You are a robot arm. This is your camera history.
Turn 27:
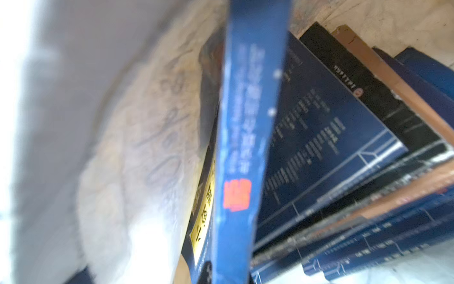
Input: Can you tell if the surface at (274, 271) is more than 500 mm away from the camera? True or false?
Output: false
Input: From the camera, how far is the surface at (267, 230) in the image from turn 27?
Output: 158 mm
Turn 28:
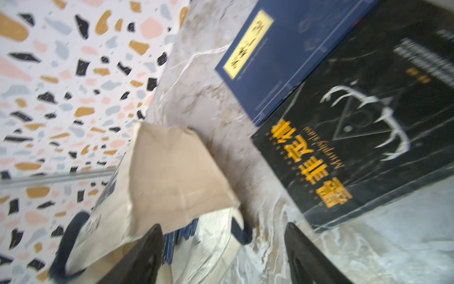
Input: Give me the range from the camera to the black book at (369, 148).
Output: 163 mm
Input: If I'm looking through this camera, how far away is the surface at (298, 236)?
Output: 80 mm
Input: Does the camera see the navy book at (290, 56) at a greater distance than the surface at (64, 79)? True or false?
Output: false
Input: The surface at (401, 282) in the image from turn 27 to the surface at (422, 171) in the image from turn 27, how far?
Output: 104 mm
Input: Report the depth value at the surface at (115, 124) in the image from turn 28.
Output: 647 mm
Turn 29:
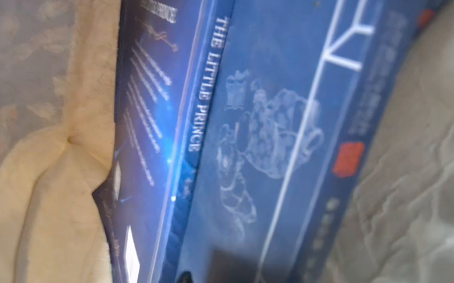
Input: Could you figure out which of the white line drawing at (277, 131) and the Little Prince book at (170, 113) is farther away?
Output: the Little Prince book
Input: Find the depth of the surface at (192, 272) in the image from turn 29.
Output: 102 mm
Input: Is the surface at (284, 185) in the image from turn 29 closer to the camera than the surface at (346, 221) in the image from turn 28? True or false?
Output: true
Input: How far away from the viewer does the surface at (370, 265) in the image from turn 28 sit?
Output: 173 mm
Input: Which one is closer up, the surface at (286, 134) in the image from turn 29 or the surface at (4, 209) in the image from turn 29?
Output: the surface at (286, 134) in the image from turn 29
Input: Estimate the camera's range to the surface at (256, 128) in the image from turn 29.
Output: 73 mm
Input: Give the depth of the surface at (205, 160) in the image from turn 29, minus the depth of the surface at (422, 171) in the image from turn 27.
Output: -24 mm
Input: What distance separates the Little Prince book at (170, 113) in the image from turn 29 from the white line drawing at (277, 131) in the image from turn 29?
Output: 58 mm
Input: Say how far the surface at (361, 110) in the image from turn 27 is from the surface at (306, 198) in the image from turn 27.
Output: 62 mm
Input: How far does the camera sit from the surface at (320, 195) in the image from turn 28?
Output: 192 mm
